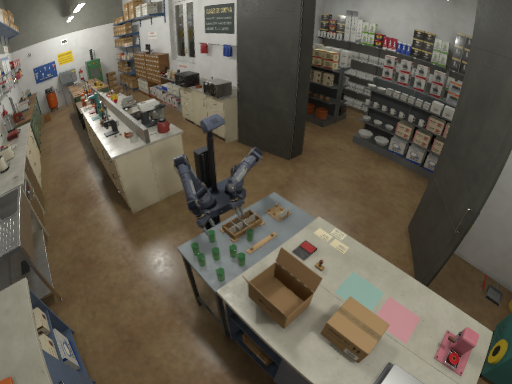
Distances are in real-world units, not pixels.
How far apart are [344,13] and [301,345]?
7667 mm

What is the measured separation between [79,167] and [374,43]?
23.611 ft

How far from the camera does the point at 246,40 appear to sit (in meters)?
3.667

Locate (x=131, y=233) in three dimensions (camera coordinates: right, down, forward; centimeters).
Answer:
(-156.3, 52.1, 302.5)

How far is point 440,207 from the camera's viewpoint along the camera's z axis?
2258 mm

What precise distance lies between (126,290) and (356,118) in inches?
246.24

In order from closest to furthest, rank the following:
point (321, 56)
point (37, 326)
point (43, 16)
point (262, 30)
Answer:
point (37, 326) < point (262, 30) < point (321, 56) < point (43, 16)

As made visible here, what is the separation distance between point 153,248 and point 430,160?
181.39 inches

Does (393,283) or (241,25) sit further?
(241,25)

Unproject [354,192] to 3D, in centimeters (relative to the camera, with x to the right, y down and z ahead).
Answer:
(148.2, 0.8, 377.1)

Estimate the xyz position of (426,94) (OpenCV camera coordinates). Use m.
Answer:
(3.207, -1.834, 3.993)

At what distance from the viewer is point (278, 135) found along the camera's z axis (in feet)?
14.063

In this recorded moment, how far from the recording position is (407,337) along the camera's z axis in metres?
1.191

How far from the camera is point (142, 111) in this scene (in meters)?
3.245

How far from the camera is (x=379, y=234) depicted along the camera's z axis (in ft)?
10.104

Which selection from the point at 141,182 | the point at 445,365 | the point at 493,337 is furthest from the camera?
the point at 141,182

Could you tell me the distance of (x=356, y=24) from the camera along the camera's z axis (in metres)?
5.444

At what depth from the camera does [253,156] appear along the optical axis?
6.273ft

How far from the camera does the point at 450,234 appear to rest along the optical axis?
1.934m

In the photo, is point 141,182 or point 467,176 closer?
point 467,176

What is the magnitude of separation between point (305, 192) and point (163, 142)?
207.8 cm

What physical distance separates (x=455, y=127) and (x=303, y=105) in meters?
2.411
